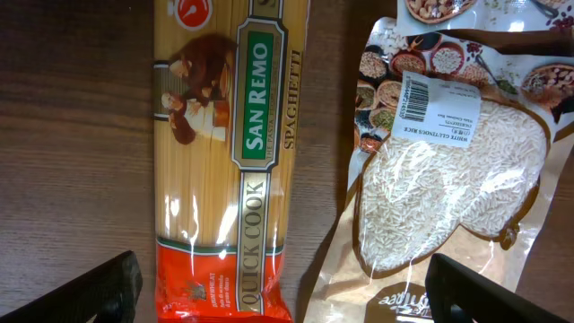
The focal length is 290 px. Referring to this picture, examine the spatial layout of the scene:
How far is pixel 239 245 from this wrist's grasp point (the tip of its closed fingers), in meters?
0.084

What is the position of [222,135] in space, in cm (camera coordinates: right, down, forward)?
(-3.3, -1.4, 15.9)

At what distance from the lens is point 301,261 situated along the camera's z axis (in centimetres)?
21.1

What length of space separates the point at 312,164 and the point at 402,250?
86 mm

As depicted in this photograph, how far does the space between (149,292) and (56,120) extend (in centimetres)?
13.3

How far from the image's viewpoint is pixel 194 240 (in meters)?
0.172

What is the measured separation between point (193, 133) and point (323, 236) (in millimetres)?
115

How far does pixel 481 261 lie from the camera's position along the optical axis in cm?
20.5

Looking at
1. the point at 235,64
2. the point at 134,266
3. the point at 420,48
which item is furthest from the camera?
the point at 420,48

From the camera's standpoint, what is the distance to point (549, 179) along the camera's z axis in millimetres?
196

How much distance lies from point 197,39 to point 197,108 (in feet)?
0.116

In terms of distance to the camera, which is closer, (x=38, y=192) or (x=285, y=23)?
(x=285, y=23)

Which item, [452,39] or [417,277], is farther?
[417,277]

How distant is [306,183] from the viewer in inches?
7.87

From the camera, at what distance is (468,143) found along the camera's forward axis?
178 millimetres

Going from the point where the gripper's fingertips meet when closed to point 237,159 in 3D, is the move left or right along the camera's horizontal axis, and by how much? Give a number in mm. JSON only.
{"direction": "left", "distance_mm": 26}

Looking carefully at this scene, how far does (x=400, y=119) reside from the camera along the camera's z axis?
17.4 centimetres

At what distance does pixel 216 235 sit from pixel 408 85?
14.3 cm

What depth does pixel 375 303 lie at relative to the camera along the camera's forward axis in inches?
8.21

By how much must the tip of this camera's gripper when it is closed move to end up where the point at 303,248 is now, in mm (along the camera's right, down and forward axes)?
(14, 28, 114)

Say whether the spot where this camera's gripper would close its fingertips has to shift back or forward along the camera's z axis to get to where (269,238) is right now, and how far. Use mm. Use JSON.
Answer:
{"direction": "forward", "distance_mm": 81}

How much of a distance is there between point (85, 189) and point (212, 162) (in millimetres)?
99

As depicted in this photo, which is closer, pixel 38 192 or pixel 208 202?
pixel 208 202

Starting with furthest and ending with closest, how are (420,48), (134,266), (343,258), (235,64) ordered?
1. (343,258)
2. (420,48)
3. (235,64)
4. (134,266)

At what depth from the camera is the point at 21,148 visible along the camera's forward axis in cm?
18.5

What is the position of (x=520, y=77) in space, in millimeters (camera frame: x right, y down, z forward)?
(150, -53, 183)

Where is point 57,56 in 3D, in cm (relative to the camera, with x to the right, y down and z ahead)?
(-13.9, -6.4, 17.7)
